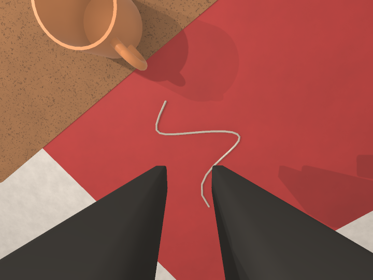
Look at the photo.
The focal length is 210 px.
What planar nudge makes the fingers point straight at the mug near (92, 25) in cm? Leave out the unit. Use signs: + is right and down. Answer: -12.6, -11.7
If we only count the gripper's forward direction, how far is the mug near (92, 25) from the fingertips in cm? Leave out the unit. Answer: 19.6
